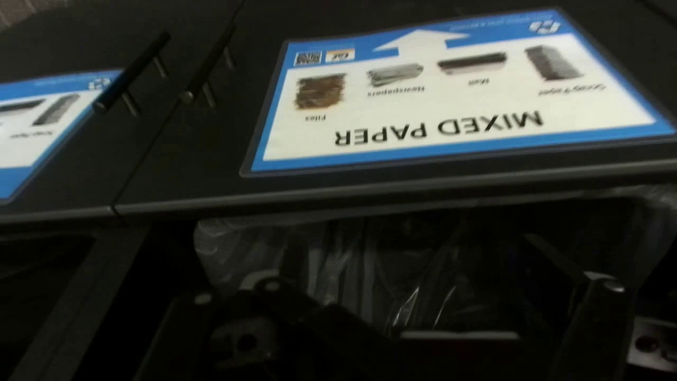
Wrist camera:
Prompt: If I'm looking through this camera, how far away is point 387,348?
Options: 8.3 cm | 20.8 cm | 32.9 cm | 13.2 cm
Response: 8.3 cm

Prompt: If I'm looking through this camera, how far away is point 425,126?
Options: 18.4 cm | 28.7 cm
Response: 28.7 cm

Prompt: If I'm looking through this camera, how far away is point 638,189?
Options: 40.7 cm | 26.8 cm
Response: 26.8 cm

Prompt: If I'm looking through this camera, how far away is the LH bin seen at 232,237?
Options: 34.6 cm | 58.6 cm
Response: 34.6 cm

Prompt: If I'm looking through this camera, how far away is point 433,356?
Options: 8.9 cm | 16.1 cm
Response: 8.9 cm

Prompt: If I'm looking through this camera, how far away is point 589,36?
Options: 35.0 cm | 23.0 cm
Response: 35.0 cm

Prompt: Is point 346,156 less than 17 cm out from the lens?
Options: No | Yes
Response: No

